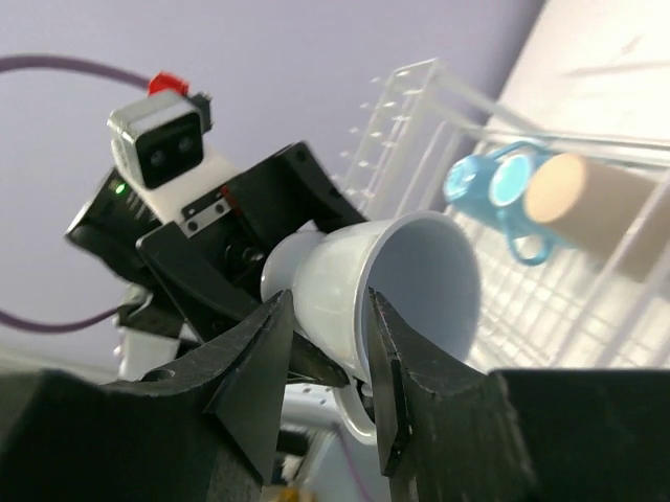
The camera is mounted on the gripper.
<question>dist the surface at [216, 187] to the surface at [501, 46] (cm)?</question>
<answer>Around 74.6 cm.</answer>
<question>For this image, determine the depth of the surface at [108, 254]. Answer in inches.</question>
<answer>Around 11.4 in.</answer>
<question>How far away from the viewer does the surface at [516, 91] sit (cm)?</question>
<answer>Around 72.2 cm.</answer>
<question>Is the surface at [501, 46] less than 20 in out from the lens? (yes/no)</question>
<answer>No.</answer>
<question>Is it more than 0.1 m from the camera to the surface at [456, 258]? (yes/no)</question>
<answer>Yes.</answer>
